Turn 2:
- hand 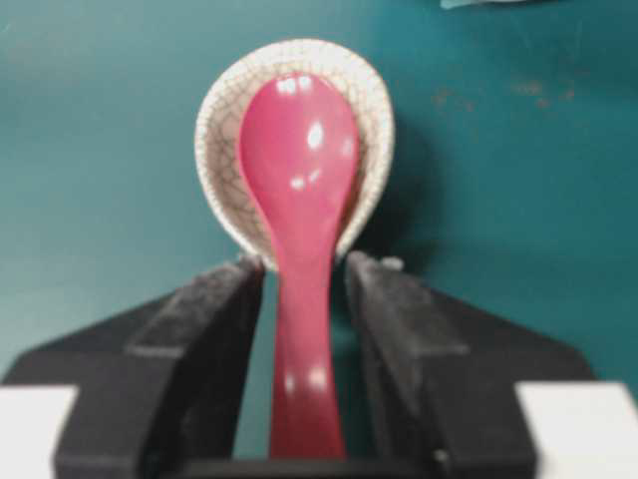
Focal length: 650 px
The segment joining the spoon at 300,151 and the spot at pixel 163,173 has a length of 6.0 cm.
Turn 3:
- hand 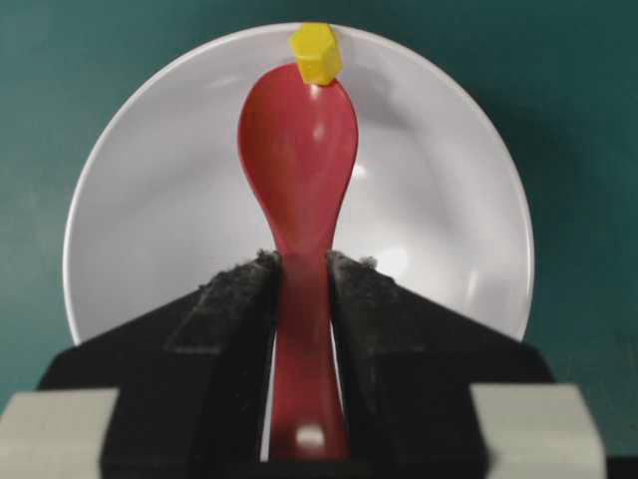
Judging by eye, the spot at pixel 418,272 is 24.7 cm from the camera.
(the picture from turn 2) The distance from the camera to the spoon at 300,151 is 20.5 cm.
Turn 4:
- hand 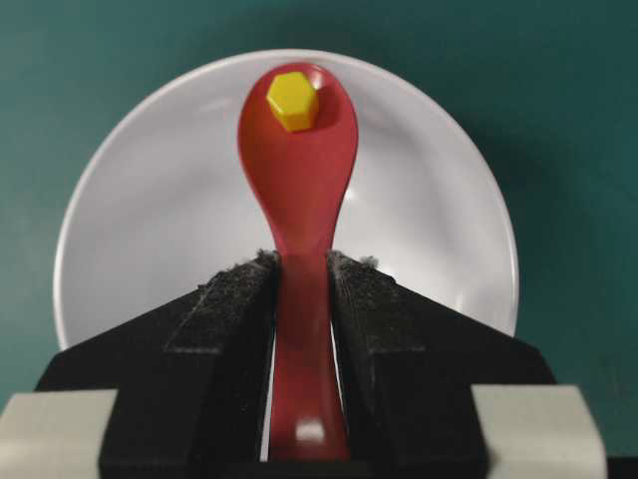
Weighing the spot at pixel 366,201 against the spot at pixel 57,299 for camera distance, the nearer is the spot at pixel 57,299.
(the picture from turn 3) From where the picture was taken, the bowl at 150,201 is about 24.1 cm away.
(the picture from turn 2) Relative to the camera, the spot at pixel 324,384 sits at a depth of 16.0 cm.
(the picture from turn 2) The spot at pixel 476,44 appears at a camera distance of 24.7 cm.
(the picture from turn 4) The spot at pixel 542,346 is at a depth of 25.9 cm.
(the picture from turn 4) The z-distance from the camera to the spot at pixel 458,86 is 27.4 cm.
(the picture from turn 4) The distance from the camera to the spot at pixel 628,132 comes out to 26.2 cm.
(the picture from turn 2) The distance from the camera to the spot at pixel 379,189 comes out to 18.9 cm.
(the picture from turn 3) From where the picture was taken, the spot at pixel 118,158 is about 22.2 cm away.
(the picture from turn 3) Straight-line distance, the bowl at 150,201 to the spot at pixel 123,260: 2.4 cm.
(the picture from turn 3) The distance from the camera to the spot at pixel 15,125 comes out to 29.8 cm.
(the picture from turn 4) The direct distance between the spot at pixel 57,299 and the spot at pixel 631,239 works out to 21.8 cm.
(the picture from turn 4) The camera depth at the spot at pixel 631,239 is 25.8 cm.
